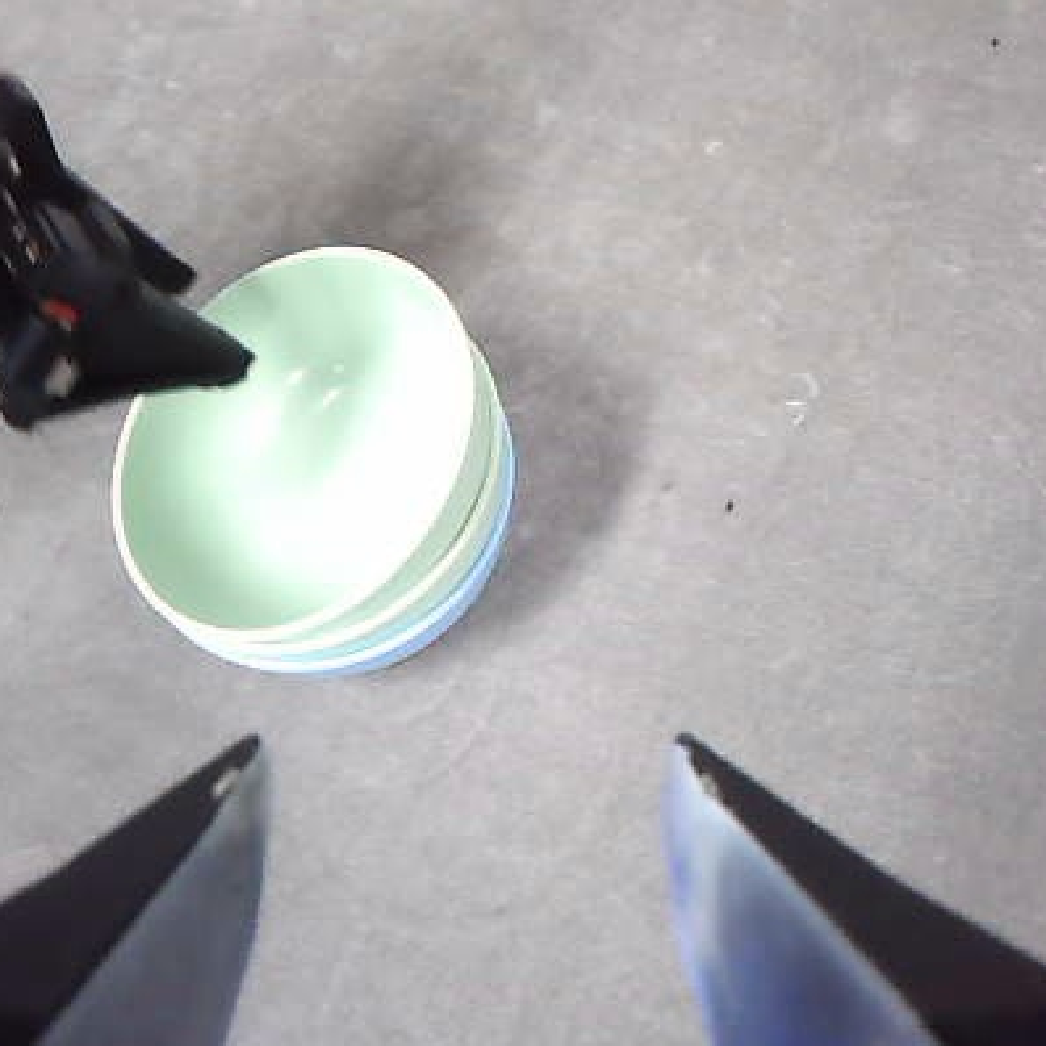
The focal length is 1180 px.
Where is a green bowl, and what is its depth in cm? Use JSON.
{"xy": [277, 495], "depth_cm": 43.6}
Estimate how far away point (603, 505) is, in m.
0.437
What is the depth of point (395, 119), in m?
0.537
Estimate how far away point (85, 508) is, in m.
0.477
